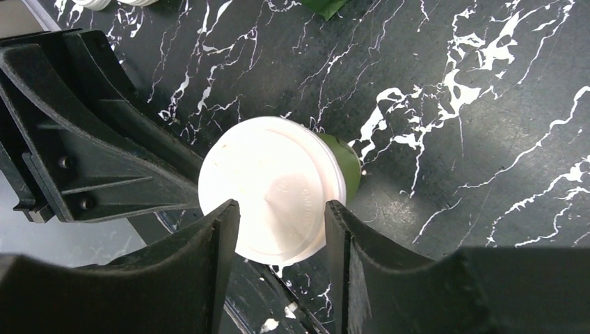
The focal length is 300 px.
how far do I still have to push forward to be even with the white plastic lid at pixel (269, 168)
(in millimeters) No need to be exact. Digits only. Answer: 27
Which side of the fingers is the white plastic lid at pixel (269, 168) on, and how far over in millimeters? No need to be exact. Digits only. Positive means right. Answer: -6
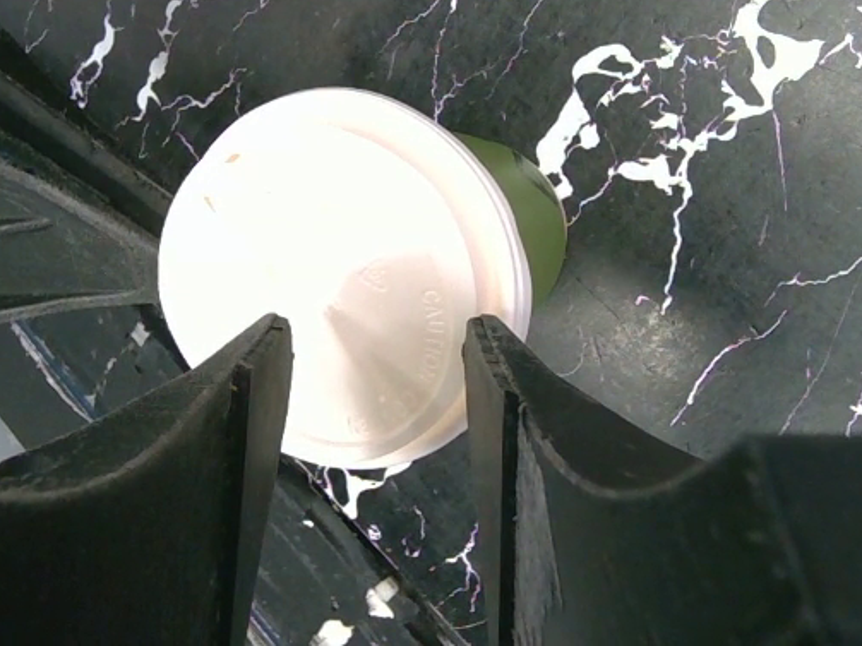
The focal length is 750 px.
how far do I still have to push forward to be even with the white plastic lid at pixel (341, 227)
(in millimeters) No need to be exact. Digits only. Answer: 21
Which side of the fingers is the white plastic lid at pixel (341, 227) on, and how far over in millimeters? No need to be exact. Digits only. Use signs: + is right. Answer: -6
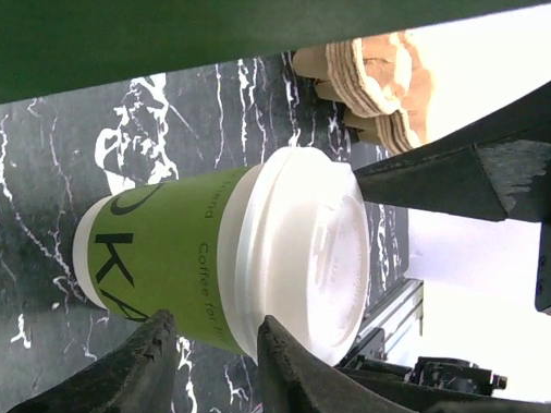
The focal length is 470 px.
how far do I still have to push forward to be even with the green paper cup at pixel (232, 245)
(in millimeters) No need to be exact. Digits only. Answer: 20
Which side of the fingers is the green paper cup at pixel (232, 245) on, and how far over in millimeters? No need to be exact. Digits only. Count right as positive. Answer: 6
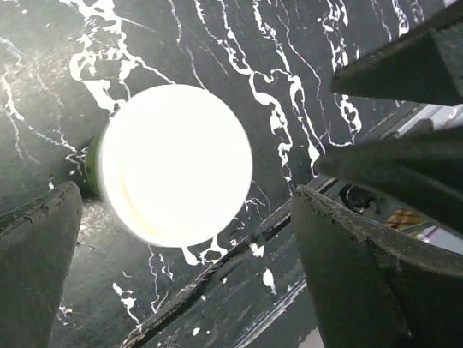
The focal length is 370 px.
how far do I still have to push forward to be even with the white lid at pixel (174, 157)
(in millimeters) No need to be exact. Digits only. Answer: 37
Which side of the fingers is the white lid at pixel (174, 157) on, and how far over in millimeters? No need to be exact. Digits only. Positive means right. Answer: -6
